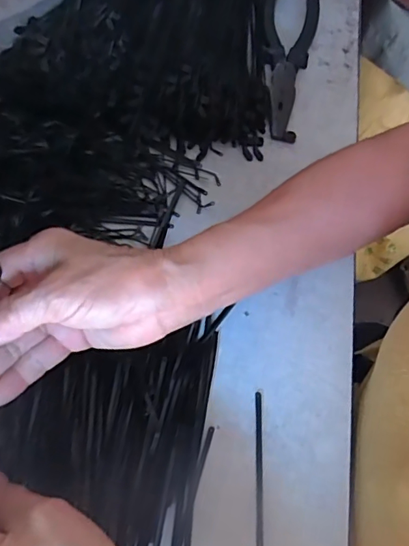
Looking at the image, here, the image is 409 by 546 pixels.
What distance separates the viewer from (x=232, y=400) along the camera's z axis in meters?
0.328

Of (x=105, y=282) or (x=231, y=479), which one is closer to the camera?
(x=105, y=282)

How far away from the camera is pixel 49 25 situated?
374 mm

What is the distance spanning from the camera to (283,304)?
353 millimetres

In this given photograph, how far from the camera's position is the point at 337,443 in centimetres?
31.7

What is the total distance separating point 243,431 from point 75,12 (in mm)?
329

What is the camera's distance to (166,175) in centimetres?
39.0

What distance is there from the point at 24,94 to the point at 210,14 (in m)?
0.192

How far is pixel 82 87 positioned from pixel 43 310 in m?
0.197

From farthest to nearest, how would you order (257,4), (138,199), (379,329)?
(379,329)
(257,4)
(138,199)

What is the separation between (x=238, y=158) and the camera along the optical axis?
0.395m

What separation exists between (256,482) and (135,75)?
1.032ft

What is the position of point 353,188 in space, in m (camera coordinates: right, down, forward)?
(0.096, -0.054, 0.301)

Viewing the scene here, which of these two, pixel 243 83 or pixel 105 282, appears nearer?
pixel 105 282

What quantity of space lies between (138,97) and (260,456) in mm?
283

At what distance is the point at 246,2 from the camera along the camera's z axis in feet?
1.488

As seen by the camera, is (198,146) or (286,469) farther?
(198,146)

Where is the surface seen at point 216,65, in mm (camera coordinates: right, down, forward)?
(12, -180, 412)

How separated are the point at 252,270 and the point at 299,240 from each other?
38 mm

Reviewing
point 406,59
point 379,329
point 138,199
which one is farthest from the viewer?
point 406,59

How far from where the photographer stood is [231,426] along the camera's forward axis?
1.058 ft

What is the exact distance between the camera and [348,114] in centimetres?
41.6

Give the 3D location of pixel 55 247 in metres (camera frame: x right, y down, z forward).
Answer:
(-0.078, -0.015, 0.268)
